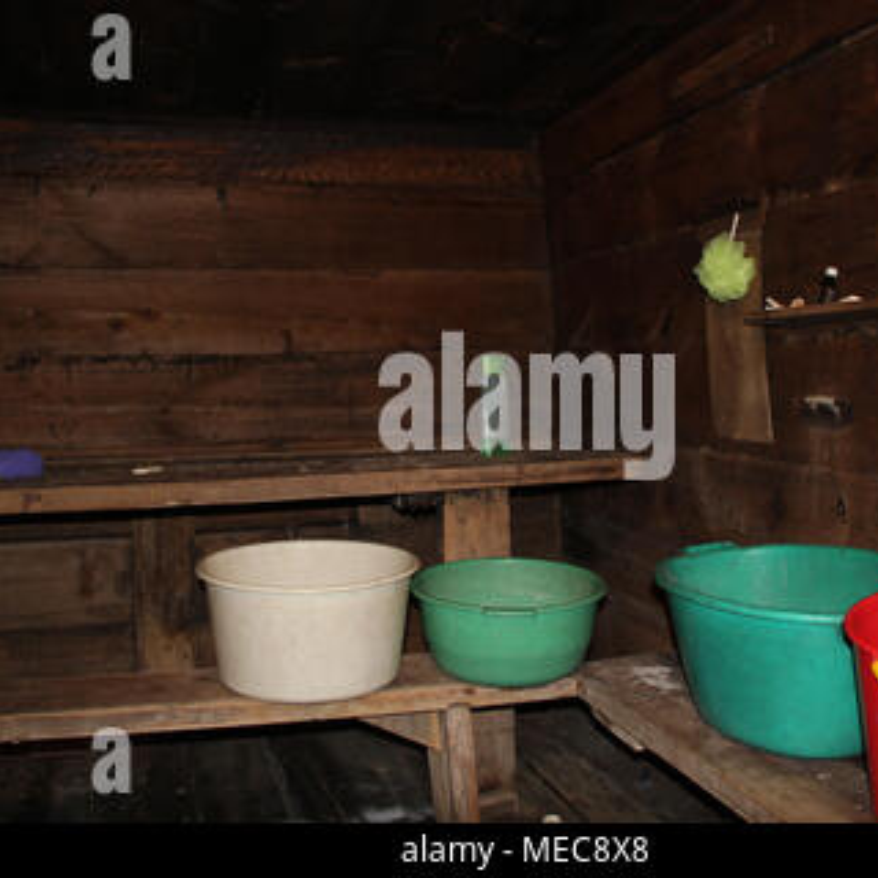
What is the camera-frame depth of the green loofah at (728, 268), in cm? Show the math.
Opposite edges: (725, 233), (725, 302)
Actual span across the view ≈ 16.8 cm
Span in the image = 302 - 233 = 69 px
Focal length ≈ 910 px
Depth = focal length · actual span / span in the image = 910 · 16.8 / 69 = 221.6 cm
